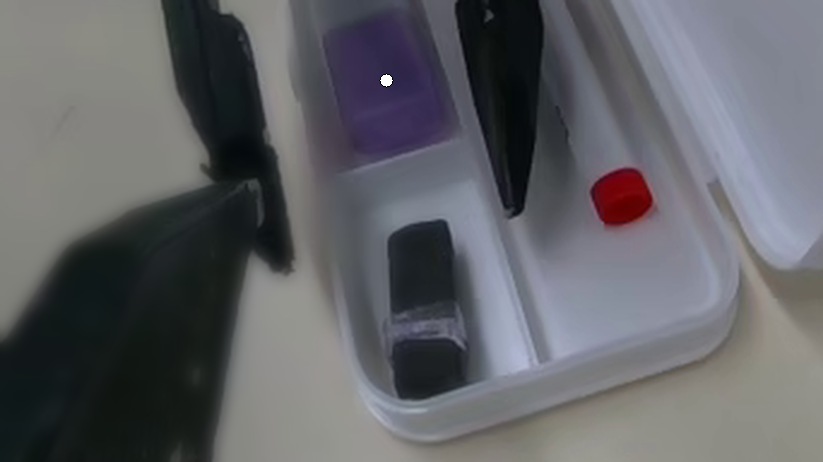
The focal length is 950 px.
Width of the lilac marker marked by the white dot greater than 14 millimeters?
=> yes
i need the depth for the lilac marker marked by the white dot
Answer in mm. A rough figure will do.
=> roughly 245 millimeters
